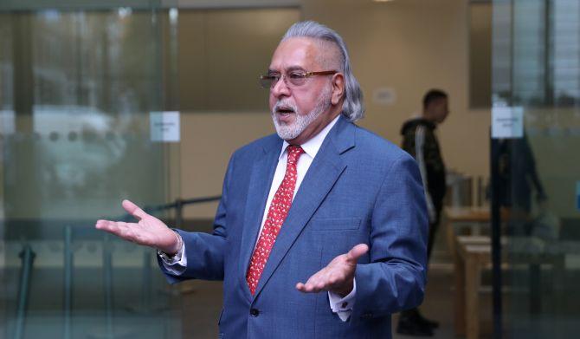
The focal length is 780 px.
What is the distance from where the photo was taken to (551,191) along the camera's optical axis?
415 cm

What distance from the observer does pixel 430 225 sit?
5.80 metres

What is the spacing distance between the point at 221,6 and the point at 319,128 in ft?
23.2

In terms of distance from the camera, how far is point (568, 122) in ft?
13.5

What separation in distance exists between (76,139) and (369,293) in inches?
116

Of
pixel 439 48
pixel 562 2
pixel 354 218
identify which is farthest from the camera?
pixel 439 48

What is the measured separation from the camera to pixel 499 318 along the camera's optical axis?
14.4 ft

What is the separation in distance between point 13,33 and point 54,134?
0.60 m

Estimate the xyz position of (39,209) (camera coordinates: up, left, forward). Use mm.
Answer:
(-224, 1408, 4375)

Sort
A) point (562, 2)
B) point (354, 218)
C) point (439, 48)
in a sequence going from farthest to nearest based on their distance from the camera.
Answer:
point (439, 48) → point (562, 2) → point (354, 218)

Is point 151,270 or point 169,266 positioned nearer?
point 169,266

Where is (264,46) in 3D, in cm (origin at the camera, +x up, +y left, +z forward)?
(127, 26, 806)

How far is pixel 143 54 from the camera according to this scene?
4.30m

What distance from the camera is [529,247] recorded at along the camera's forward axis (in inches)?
167

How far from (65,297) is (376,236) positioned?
2.89 metres

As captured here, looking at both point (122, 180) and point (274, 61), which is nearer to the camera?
point (274, 61)

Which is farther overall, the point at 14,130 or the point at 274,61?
the point at 14,130

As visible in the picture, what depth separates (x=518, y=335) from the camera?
4.28m

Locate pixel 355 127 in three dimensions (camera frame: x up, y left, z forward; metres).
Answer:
(0.11, -0.18, 2.14)

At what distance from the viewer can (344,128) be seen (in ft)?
6.96

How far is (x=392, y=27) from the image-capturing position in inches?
352

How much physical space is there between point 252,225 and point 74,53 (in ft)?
8.52

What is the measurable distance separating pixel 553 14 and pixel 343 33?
498cm
